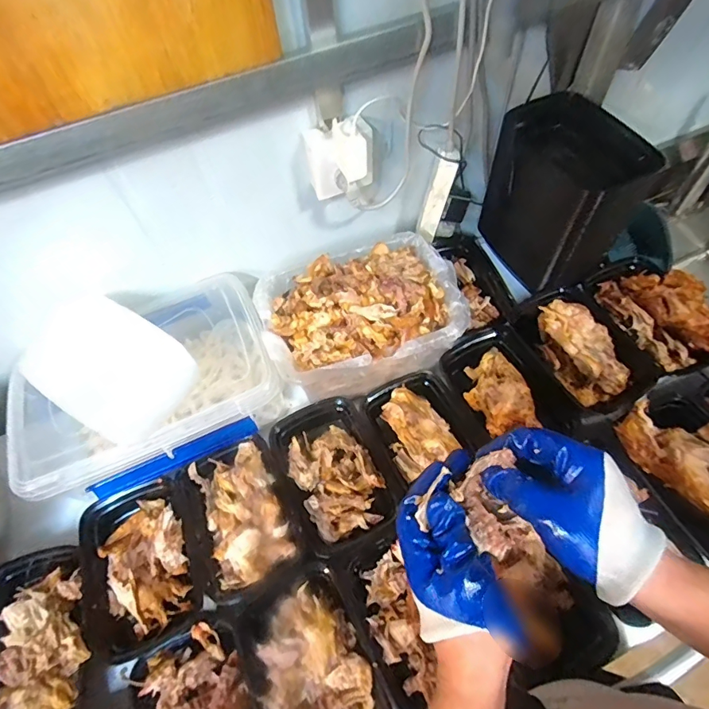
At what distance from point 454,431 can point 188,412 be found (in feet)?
1.373

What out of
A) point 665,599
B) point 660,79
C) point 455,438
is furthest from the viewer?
point 660,79

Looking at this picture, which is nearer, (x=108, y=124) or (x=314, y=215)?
(x=108, y=124)

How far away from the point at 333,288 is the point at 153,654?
1.696 ft

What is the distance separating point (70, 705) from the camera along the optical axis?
0.538 meters

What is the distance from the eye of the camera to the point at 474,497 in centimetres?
38.0

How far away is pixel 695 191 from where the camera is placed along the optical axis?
102.1 cm

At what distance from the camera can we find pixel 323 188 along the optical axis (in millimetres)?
637

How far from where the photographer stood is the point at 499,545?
1.155 ft

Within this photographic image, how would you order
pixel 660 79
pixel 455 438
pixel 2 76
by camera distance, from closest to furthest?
pixel 2 76 → pixel 455 438 → pixel 660 79

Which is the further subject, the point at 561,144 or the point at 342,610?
the point at 561,144

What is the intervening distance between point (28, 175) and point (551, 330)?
2.251 ft

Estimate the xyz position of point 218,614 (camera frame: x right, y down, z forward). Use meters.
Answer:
(-0.175, 0.335, 0.569)

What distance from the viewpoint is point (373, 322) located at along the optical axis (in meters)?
0.592

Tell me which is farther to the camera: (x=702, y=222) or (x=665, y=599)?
(x=702, y=222)

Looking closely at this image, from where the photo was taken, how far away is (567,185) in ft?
2.298

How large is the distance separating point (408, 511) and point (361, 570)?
0.889 ft

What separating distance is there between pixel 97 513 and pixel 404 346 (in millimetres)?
506

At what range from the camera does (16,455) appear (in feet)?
1.975

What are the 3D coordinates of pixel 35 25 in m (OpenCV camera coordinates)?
(-0.280, -0.288, 0.388)

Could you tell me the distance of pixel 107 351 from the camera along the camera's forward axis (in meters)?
0.583

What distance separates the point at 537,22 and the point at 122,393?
729 mm

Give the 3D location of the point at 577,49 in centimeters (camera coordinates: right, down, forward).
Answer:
(33.4, -45.6, 66.1)
